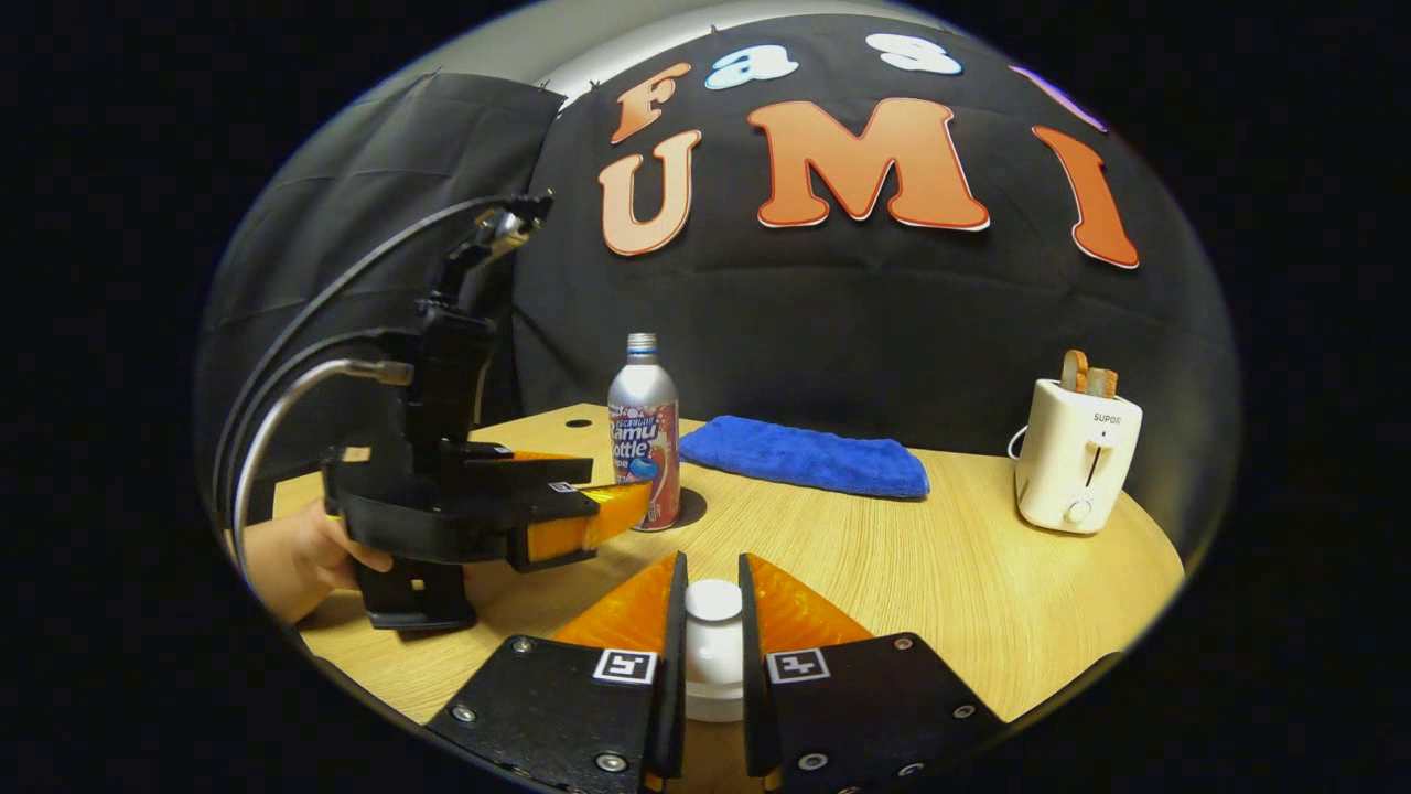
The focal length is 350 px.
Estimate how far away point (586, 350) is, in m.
0.82
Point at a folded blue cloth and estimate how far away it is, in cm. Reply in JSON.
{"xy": [805, 457], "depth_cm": 46.8}
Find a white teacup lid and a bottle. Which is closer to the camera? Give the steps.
White teacup lid: at (713, 604), depth ≈ 10.8 cm
Bottle: at (644, 447), depth ≈ 29.7 cm
Compare the depths: 10.8 < 29.7
Closer: white teacup lid
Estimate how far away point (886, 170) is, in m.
0.36
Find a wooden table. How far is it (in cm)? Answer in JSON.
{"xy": [970, 572], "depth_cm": 20.8}
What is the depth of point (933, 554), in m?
0.25
